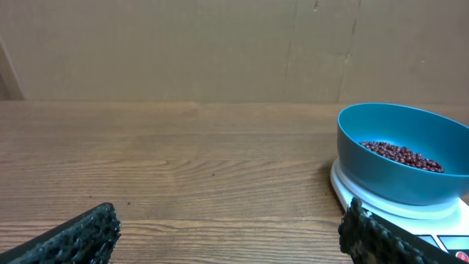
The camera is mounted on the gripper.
<question>Project the fingertip-to-scale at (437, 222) vector onto the approach axis: how long is it? Report lengths in inches.</question>
<answer>5.1 inches</answer>
<question>How far should the end effector advance along its axis to be level with the blue bowl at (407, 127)? Report lengths in inches.</question>
<answer>10.0 inches</answer>
<question>In which direction and by how much should the end effector translate sideways to align with the scale? Report lengths in inches.</question>
<answer>right 9.2 inches</answer>
<question>Is the target, the blue bowl, left or right of where the fingers are?</question>
<answer>right</answer>
